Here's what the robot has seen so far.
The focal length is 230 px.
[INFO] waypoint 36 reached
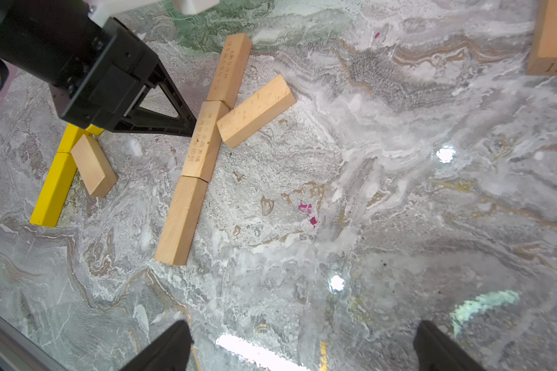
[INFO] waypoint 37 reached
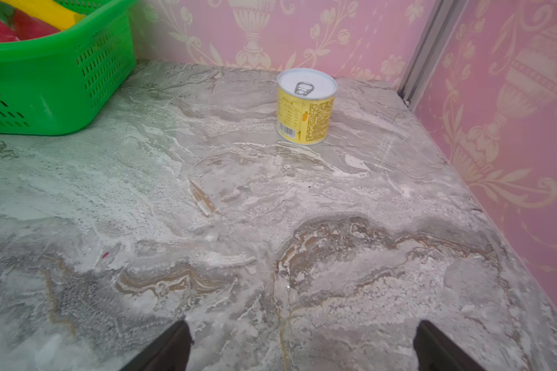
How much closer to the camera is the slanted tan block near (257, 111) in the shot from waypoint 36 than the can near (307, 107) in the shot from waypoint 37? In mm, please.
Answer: 62
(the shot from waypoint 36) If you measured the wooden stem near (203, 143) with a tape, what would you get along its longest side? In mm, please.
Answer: 74
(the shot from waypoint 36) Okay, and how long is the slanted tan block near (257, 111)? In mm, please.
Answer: 75
